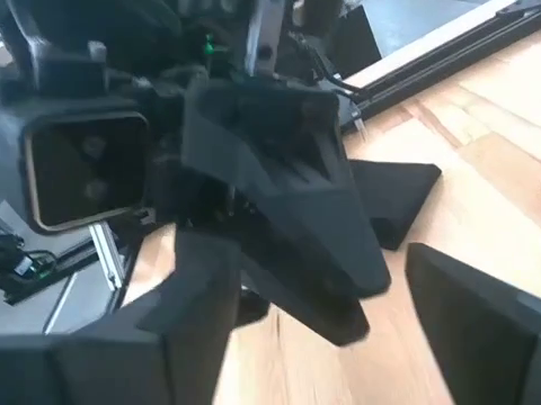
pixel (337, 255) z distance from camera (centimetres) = 10.4
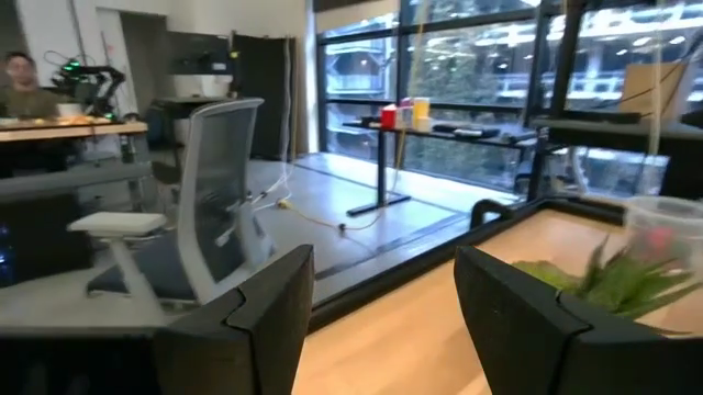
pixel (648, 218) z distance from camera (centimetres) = 48.8
